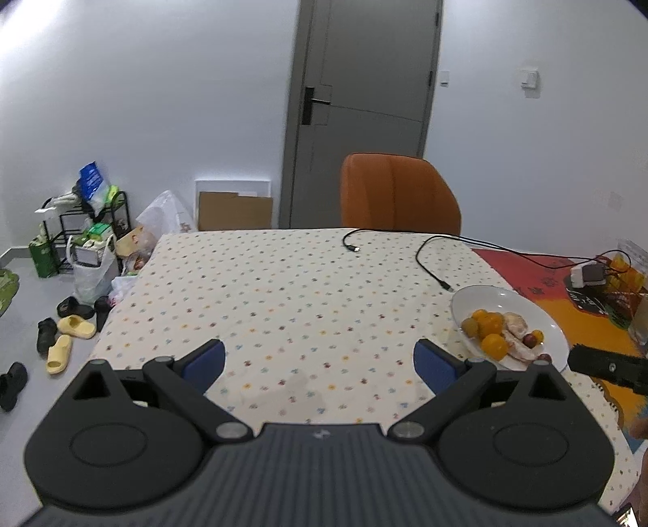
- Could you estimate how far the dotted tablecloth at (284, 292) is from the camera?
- 0.45m
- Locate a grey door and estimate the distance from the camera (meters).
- (365, 81), 1.52m
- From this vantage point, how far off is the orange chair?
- 0.86m
